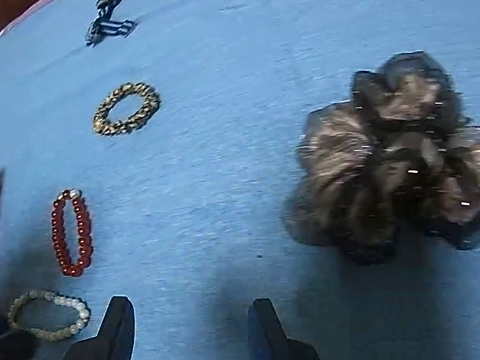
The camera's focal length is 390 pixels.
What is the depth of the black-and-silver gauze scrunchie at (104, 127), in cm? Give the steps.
Actual size ≈ 5.6 cm
Edge pixels: (101, 135), (150, 86)
Size in the image = √((150 − 101)² + (135 − 86)²) = 69 px
Distance from the camera = focal length × actual size ÷ size in the image = 390 × 5.6 ÷ 69 = 31.7 cm
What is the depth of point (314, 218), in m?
0.176
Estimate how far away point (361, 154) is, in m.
0.159
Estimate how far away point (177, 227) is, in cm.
23.3
